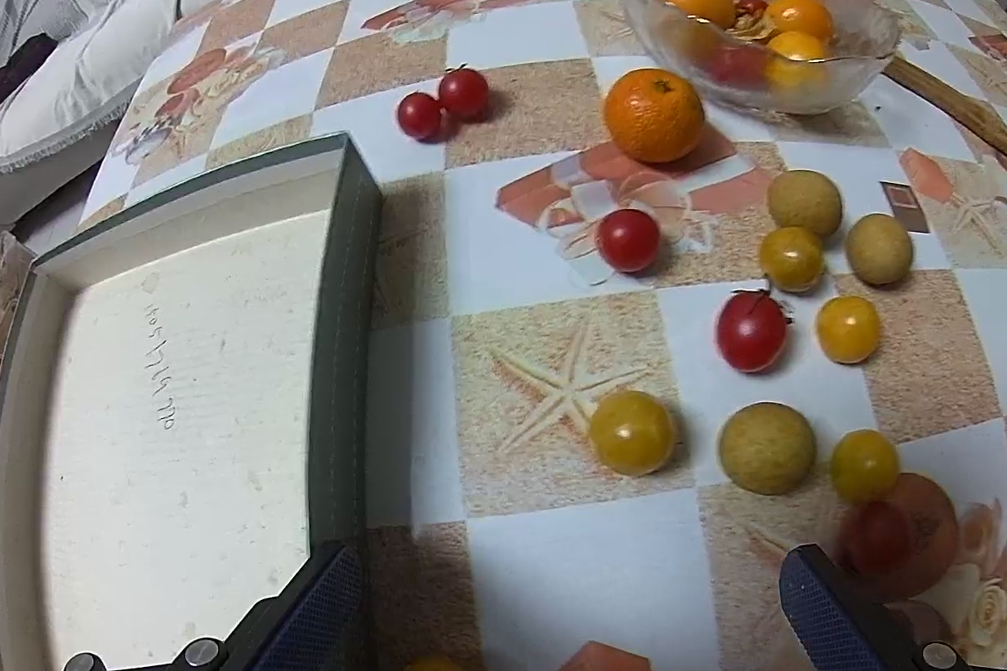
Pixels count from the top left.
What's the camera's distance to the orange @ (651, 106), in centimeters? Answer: around 14.7 cm
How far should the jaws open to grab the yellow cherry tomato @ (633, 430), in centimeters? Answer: around 2.3 cm
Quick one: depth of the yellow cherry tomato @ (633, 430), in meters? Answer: around 0.127 m
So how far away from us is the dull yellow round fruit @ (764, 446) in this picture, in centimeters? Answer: around 12.1 cm
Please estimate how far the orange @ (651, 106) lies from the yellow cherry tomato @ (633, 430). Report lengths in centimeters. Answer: around 10.9 cm
